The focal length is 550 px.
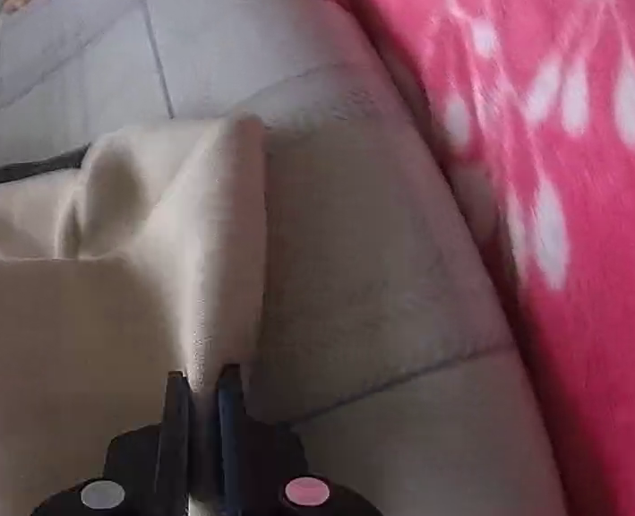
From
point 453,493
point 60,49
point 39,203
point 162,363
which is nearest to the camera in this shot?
point 453,493

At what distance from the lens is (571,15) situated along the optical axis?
13.5cm

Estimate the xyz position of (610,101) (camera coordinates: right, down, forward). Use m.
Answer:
(0.077, -0.039, 0.124)

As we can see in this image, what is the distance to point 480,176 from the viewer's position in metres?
0.157

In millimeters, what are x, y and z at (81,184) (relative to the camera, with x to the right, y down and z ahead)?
(-77, -25, 169)

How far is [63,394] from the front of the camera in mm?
125

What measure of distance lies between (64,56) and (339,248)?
0.189 metres

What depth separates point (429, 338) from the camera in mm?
127

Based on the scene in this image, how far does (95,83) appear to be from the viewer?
219mm

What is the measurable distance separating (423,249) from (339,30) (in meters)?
0.093

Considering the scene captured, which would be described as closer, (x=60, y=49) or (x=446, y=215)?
(x=446, y=215)

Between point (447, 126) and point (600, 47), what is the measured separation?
0.187ft

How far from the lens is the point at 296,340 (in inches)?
5.34

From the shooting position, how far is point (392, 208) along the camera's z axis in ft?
0.477

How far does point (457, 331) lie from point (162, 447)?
0.072 metres

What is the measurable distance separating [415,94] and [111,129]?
0.116 metres

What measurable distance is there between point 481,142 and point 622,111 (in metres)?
0.046

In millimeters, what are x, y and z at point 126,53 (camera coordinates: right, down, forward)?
(-80, -90, 219)

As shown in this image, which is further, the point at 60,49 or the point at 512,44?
the point at 60,49

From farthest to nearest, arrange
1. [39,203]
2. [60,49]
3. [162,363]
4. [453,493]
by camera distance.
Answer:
[60,49]
[39,203]
[162,363]
[453,493]

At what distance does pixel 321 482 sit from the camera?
8.3 centimetres

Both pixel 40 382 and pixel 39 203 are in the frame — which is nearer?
pixel 40 382

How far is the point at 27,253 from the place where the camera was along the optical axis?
17.1 cm
